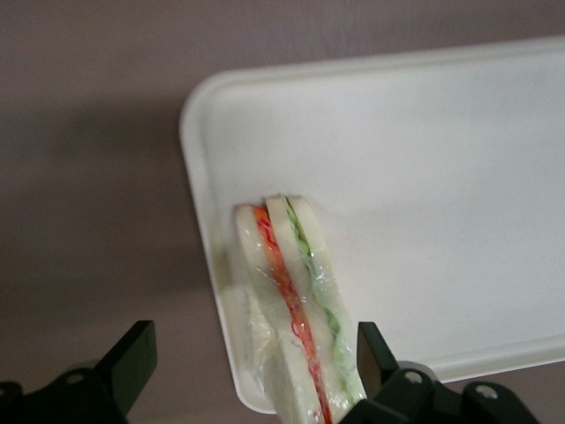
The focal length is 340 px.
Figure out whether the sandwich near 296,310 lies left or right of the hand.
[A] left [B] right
B
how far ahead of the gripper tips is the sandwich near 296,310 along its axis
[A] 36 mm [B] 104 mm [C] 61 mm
A
